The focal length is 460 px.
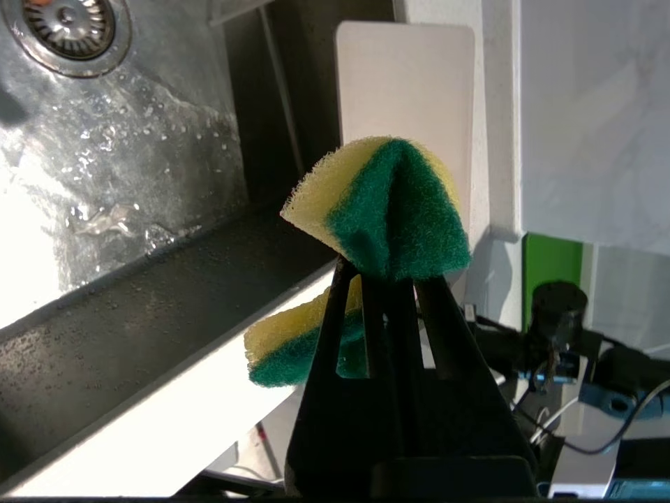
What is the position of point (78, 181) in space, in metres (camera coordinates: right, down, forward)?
(-0.271, -0.074, 0.485)

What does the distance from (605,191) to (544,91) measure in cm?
15.0

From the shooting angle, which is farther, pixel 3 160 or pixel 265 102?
pixel 265 102

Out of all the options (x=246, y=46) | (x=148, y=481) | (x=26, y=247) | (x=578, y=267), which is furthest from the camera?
(x=578, y=267)

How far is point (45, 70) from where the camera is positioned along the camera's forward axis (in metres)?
0.449

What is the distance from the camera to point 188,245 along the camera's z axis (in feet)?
1.877

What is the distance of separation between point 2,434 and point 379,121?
1.365 ft

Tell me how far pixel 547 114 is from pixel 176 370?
1.750 feet

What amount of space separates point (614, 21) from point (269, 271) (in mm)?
471

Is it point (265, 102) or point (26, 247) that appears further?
point (265, 102)

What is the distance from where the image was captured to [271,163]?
65.5 centimetres

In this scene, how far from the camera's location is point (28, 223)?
0.458 metres

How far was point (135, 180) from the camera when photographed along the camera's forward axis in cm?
52.6

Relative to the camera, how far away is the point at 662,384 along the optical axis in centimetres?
48.7

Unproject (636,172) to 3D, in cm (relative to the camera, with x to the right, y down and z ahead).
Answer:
(36.5, -9.5, 54.3)

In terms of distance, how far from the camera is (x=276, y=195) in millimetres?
666

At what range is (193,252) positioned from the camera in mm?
561

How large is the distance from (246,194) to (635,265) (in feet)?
2.921

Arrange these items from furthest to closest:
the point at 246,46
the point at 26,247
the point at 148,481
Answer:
the point at 246,46, the point at 26,247, the point at 148,481

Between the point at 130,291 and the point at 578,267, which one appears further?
the point at 578,267

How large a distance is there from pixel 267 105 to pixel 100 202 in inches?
10.10

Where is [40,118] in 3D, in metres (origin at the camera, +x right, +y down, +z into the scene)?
(-0.290, -0.131, 0.452)

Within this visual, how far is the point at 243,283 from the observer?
0.484 m
